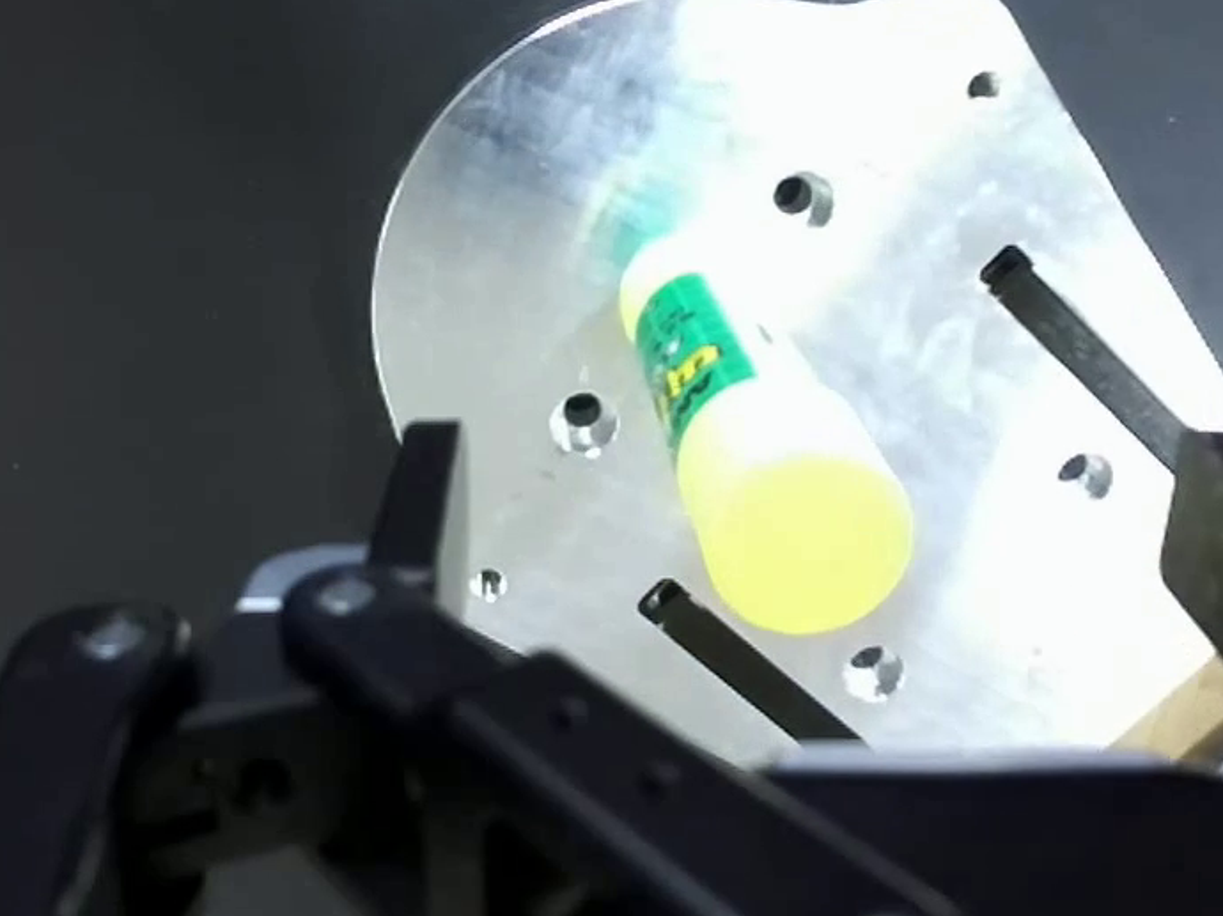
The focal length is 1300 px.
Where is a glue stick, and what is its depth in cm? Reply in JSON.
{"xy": [798, 507], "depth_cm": 18.7}
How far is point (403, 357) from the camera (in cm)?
29.5
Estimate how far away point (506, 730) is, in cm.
8.9
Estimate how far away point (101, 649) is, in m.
0.10
